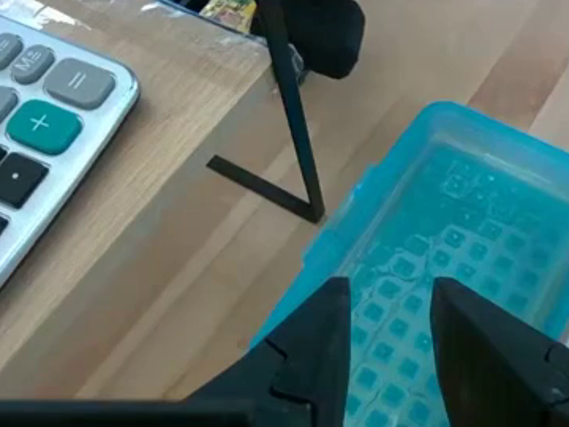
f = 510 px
the surface at <89, 345> or the surface at <22, 263> nearer to camera
Answer: surface at <22, 263>
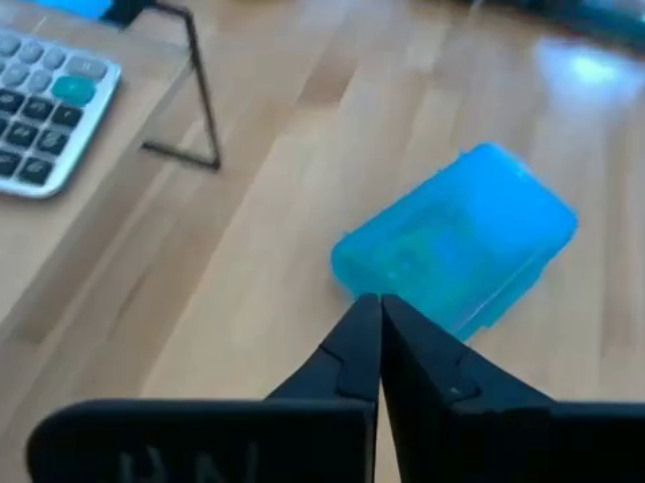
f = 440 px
the surface at <508, 325> or the surface at <264, 133> nearer to camera
Answer: surface at <508, 325>
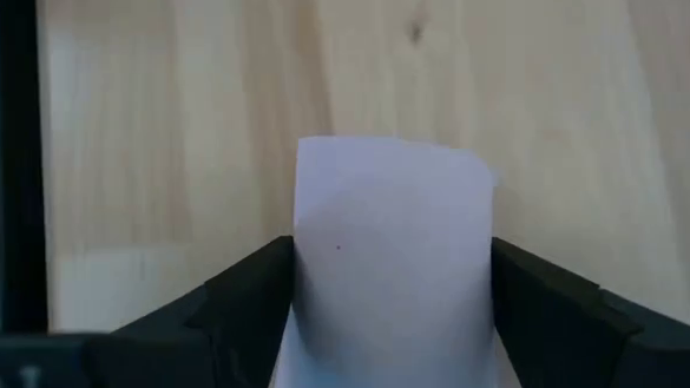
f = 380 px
the surface at <537, 194> or the surface at <547, 376> nearer to camera
Answer: surface at <547, 376>
